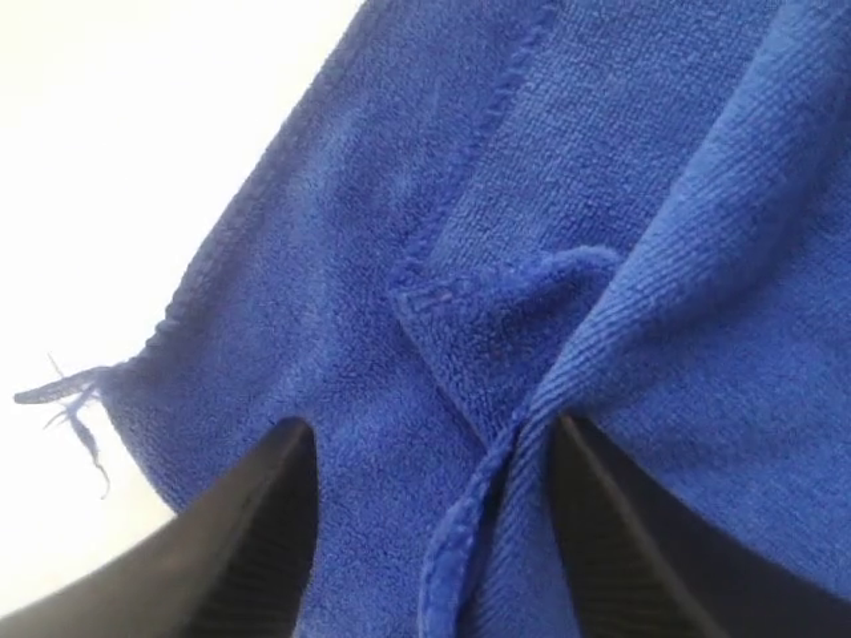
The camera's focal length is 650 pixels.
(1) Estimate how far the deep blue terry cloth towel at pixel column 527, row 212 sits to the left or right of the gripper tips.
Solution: right 2 centimetres
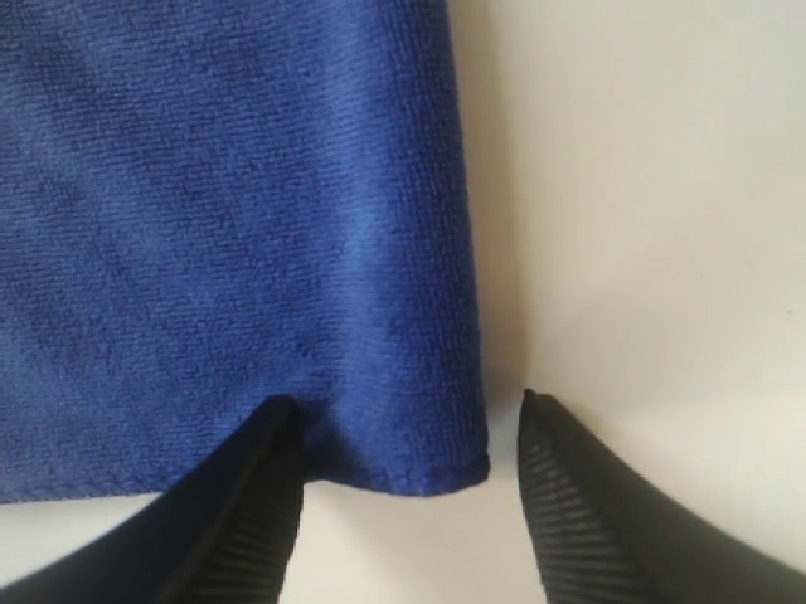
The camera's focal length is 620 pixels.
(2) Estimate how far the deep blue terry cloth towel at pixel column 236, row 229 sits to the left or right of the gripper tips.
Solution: left 3 centimetres
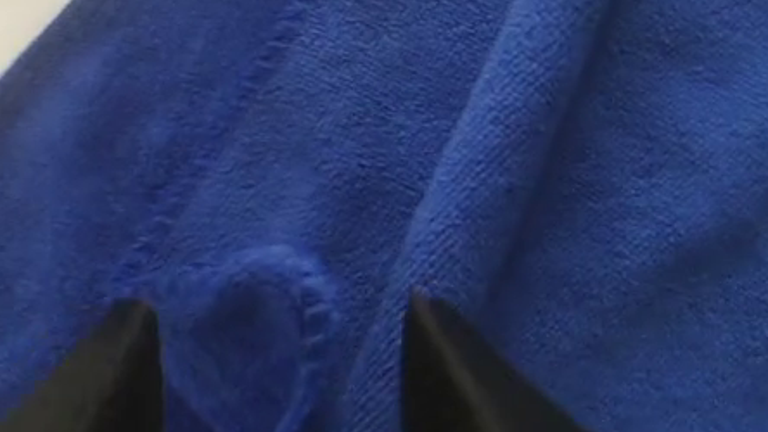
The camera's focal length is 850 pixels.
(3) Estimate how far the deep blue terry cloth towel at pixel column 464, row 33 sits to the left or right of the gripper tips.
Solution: right 4 centimetres
